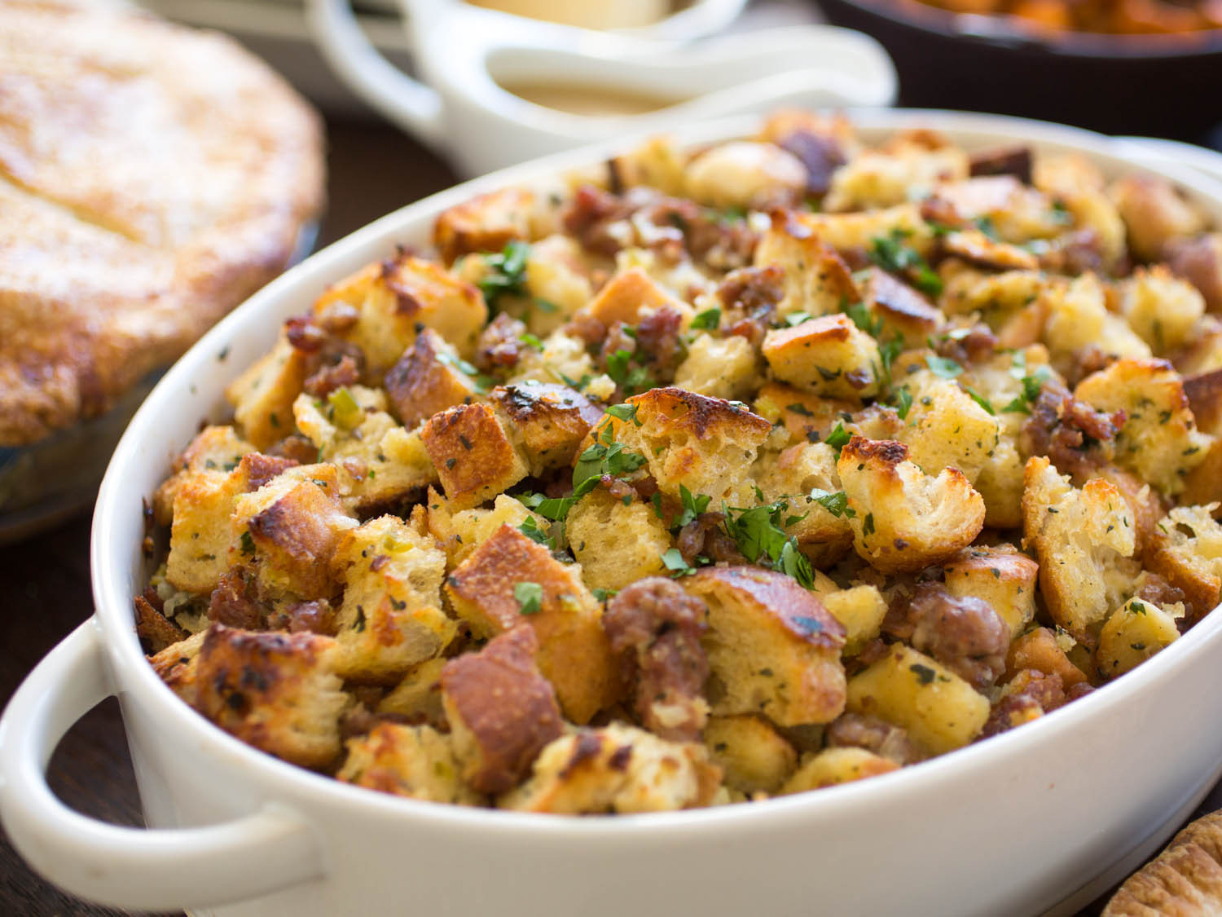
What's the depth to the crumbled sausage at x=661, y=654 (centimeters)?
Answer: It's about 29.5 centimeters away.
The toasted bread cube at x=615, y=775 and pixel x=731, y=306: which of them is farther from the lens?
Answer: Pixel x=731, y=306, by depth.
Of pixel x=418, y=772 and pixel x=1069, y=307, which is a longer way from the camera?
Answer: Pixel x=1069, y=307 sits farther back.
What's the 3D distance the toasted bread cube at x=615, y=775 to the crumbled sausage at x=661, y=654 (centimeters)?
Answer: About 2.7 centimeters.
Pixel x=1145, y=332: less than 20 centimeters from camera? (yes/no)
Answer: No.
